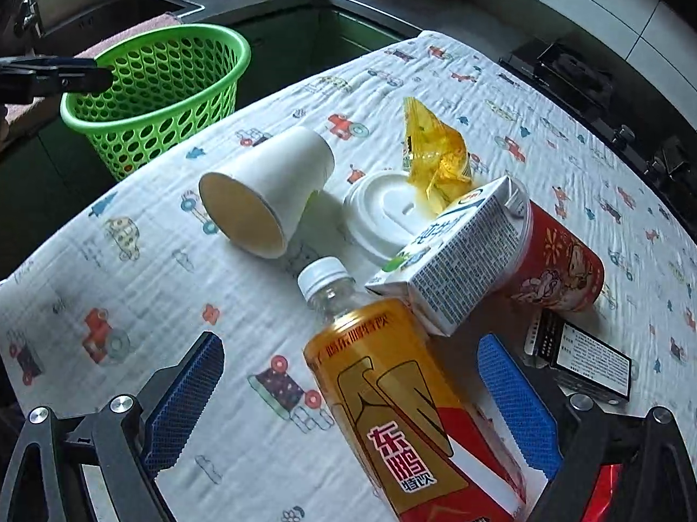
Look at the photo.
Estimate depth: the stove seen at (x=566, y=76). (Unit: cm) 59.1
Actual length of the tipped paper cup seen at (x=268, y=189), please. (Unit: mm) 98
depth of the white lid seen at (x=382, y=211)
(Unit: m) 0.256
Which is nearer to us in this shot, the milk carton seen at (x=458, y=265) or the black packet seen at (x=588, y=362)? milk carton
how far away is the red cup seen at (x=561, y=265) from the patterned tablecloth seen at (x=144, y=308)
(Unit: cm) 28.9
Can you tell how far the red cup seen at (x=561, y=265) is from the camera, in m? 0.193
